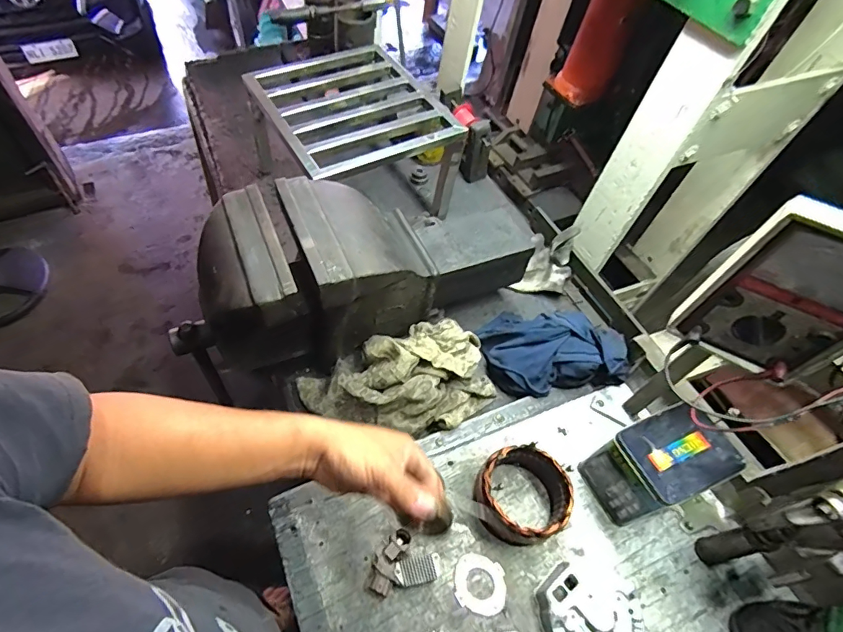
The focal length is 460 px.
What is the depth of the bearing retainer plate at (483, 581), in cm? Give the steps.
Edge pixels: (479, 554), (480, 616)
Physical size ≈ 7.7 cm
Size in pixels = sqrt((480 - 479)^2 + (616 - 554)^2) = 62 px
Distance from the camera = focal length * physical size / size in pixels = 460 * 7.7 / 62 = 57.1 cm
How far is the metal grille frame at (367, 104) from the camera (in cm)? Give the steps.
Edge pixels: (243, 76), (464, 130)
Physical size ≈ 43.1 cm
Size in pixels = sqrt((464 - 243)^2 + (130 - 76)^2) = 228 px
Distance from the camera = focal length * physical size / size in pixels = 460 * 43.1 / 228 = 87.0 cm
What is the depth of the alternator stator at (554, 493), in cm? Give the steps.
Edge pixels: (523, 444), (523, 546)
Physical size ≈ 13.3 cm
Size in pixels = 546 - 444 = 102 px
Distance from the camera = focal length * physical size / size in pixels = 460 * 13.3 / 102 = 60.0 cm
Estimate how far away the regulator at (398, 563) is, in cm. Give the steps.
Edge pixels: (370, 566), (437, 565)
Physical size ≈ 8.4 cm
Size in pixels = sqrt((437 - 370)^2 + (566 - 565)^2) = 67 px
Distance from the camera = focal length * physical size / size in pixels = 460 * 8.4 / 67 = 57.7 cm
